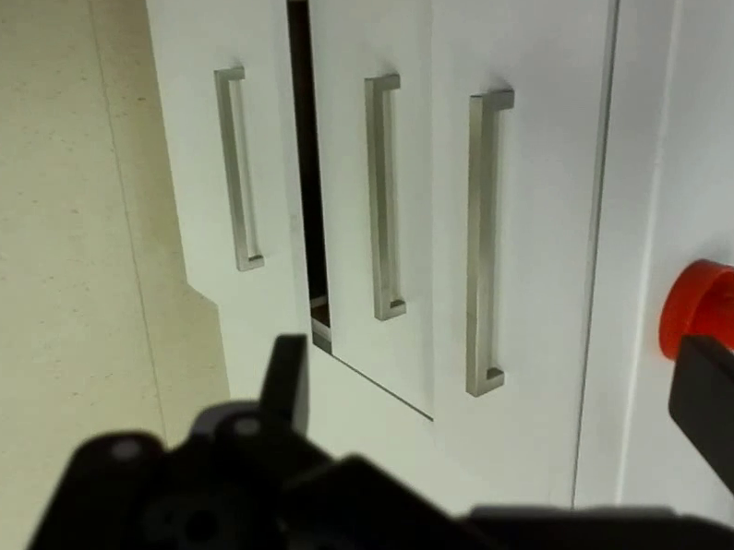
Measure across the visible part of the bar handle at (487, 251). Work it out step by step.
Actual size ≈ 23.9 cm
Edges: (484, 394), (491, 91)
Apparent size = sqrt((491 - 484)^2 + (394 - 91)^2) = 303 px
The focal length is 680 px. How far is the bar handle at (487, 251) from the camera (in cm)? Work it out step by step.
Depth = focal length * actual size / apparent size = 680 * 23.9 / 303 = 53.6 cm
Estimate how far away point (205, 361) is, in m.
1.344
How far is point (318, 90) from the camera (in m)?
0.742
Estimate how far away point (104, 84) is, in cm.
108.7
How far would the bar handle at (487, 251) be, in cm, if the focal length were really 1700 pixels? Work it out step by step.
Depth = focal length * actual size / apparent size = 1700 * 23.9 / 303 = 134.1 cm
